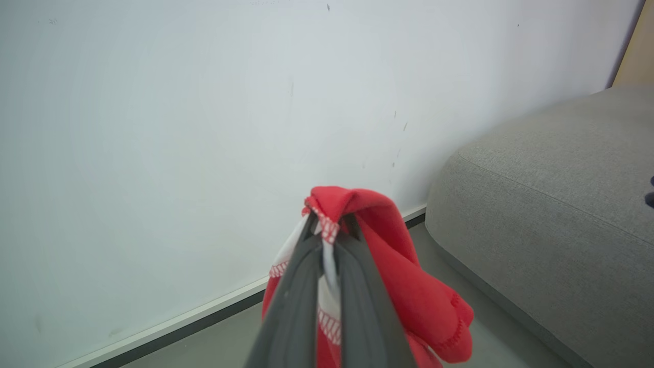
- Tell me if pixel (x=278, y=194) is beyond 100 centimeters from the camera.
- no
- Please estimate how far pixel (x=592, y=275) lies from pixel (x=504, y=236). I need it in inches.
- 4.9 inches
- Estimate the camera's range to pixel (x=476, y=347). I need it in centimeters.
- 48.0 centimeters
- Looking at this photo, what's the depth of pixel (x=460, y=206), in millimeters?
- 497 millimeters
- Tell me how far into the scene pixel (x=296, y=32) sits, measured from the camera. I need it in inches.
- 15.2 inches
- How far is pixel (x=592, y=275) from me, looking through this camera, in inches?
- 13.0 inches
